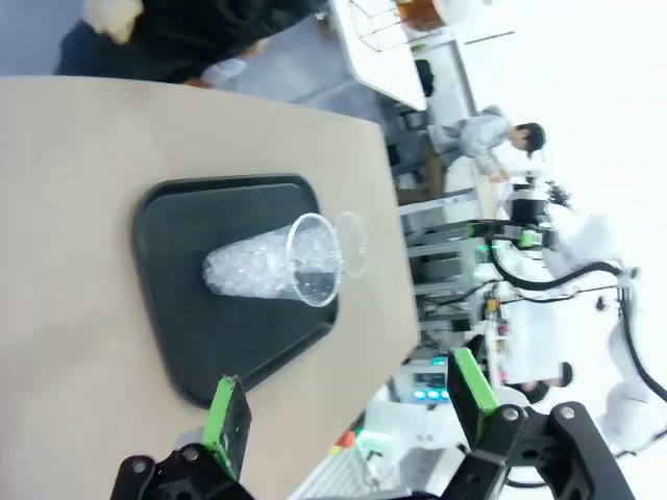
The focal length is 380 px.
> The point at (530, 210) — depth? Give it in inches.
Somewhere near 22.8 in.
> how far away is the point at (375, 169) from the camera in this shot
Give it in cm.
Around 87.0 cm.
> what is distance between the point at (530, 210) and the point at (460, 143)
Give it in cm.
Around 200.1 cm, point to point.
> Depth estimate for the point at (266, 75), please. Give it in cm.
Its depth is about 196.8 cm.
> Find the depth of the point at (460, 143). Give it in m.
About 2.369 m.
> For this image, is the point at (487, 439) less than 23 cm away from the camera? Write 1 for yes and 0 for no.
1
